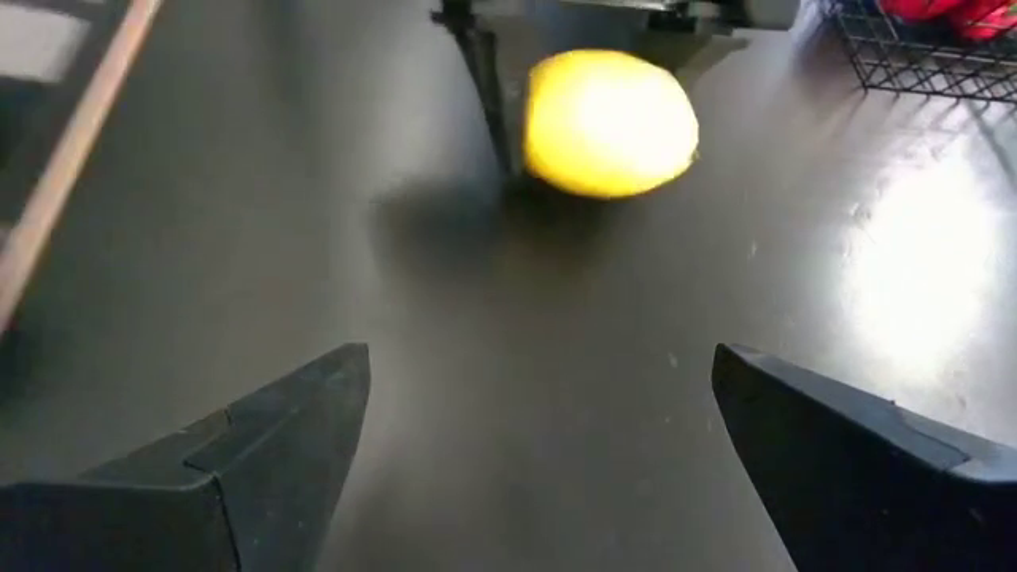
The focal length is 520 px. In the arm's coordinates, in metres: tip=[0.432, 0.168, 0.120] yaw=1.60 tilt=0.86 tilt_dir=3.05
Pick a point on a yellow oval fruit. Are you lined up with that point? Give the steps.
Yellow oval fruit: at (612, 126)
Going straight down, the gripper lands at: (497, 468)
Error right in the image ≈ 0.037 m
Error up in the image ≈ 0.121 m
Image right, in the arm's axes = (cos(yaw), sin(yaw)) = (cos(1.60), sin(1.60)) = (-0.029, 1.000)
Image up, in the arm's axes = (-sin(yaw), cos(yaw)) = (-1.000, -0.029)
Move = error right × image right + error up × image up = 0.037 × (-0.029, 1.000) + 0.121 × (-1.000, -0.029) = (-0.122, 0.033) m
Goal = tip + move = (0.432, 0.168) + (-0.122, 0.033) = (0.310, 0.201) m
Distance to move = √((-0.122)² + 0.033²) = 0.126 m
Lined up (within 0.02 m)? 0.126 ≥ 0.02, so no
